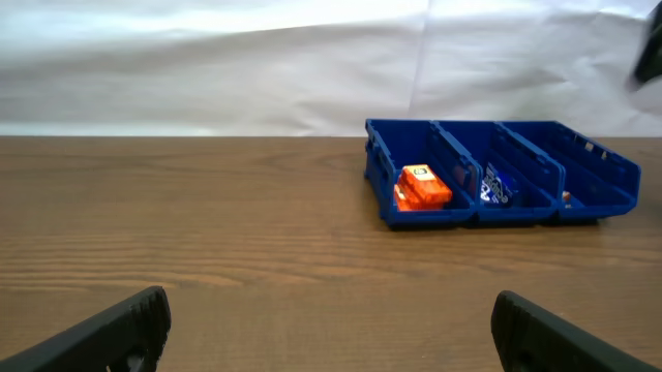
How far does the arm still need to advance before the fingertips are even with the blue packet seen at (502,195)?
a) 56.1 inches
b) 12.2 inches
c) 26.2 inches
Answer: b
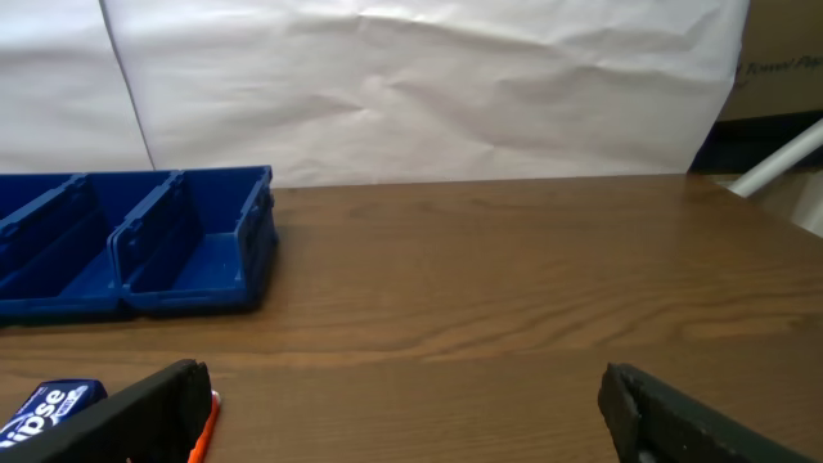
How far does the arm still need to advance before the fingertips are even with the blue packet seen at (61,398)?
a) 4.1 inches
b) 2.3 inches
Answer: a
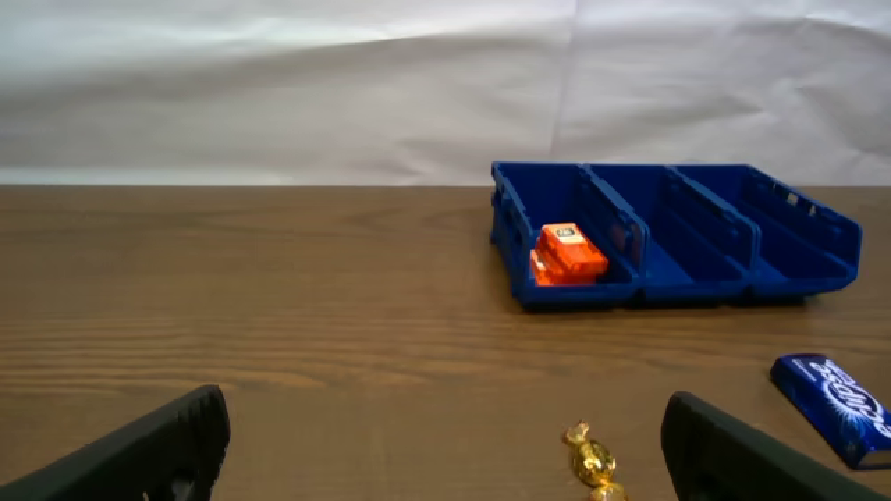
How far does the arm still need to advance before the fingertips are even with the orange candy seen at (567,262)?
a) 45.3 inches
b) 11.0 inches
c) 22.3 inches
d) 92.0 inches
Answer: b
